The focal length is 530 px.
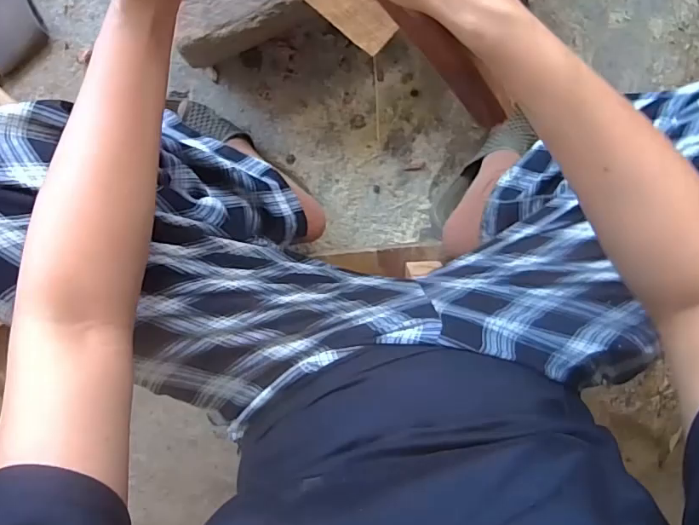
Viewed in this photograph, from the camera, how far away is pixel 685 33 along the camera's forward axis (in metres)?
0.622

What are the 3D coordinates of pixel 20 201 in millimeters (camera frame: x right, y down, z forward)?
(-212, -33, 290)

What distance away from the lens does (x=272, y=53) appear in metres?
0.614

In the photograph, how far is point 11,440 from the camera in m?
0.196

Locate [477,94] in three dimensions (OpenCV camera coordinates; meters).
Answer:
(0.078, -0.097, 0.294)

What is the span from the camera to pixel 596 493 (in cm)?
18.1

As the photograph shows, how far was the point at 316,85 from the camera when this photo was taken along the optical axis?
63.1 cm

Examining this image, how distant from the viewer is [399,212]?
68.6 cm

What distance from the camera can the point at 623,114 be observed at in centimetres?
22.5

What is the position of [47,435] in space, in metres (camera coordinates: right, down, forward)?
(-0.130, 0.083, 0.198)

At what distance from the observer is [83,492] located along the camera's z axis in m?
0.187

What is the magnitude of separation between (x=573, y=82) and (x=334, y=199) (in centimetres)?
46.9

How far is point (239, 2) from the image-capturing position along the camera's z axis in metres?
0.471
